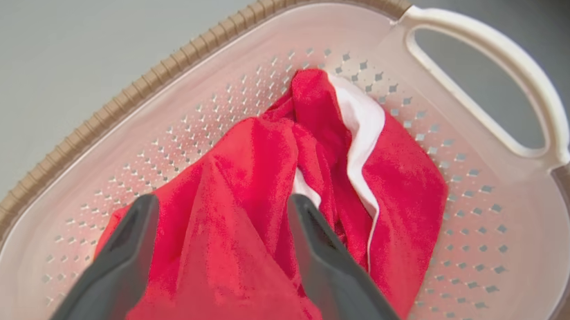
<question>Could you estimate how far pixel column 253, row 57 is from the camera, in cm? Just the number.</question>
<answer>22.6</answer>
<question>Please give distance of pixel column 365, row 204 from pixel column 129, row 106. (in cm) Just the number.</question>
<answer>16.0</answer>
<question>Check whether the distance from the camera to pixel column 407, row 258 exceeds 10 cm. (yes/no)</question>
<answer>Yes</answer>
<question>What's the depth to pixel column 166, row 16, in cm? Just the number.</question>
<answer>36.8</answer>
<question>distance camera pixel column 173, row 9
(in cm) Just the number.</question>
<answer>37.1</answer>
